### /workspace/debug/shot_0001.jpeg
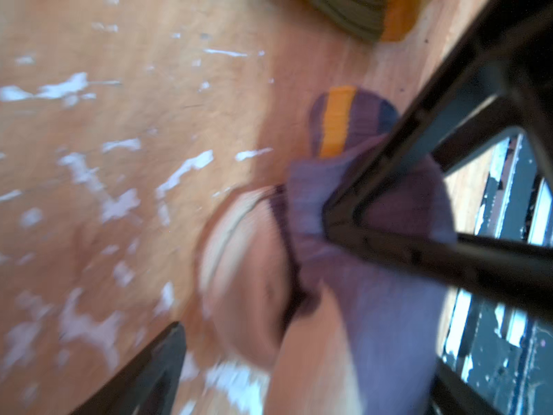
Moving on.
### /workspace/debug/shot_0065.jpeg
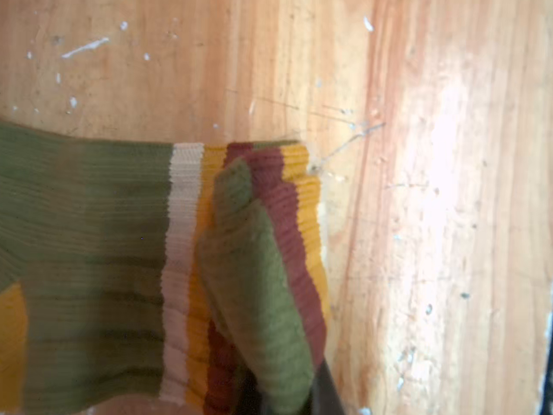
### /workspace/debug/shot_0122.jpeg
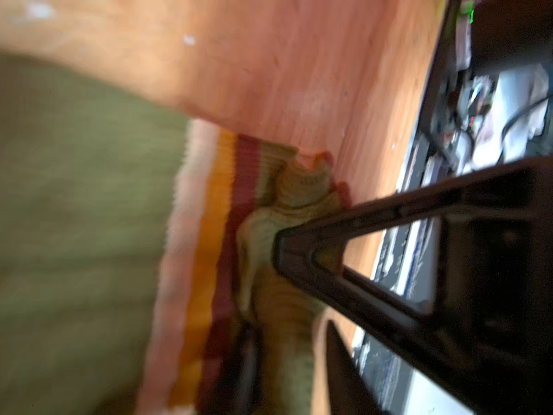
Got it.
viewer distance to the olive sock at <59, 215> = 63mm.
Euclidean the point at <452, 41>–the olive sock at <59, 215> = 264mm.
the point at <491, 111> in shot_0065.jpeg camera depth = 94mm.
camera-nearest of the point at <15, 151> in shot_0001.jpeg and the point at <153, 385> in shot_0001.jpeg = The point at <153, 385> in shot_0001.jpeg.
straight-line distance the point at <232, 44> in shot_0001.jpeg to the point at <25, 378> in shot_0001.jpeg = 169mm.
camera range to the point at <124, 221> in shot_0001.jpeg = 111mm.
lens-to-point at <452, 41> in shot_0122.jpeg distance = 178mm.
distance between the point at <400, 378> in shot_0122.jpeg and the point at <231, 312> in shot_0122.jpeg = 202mm.
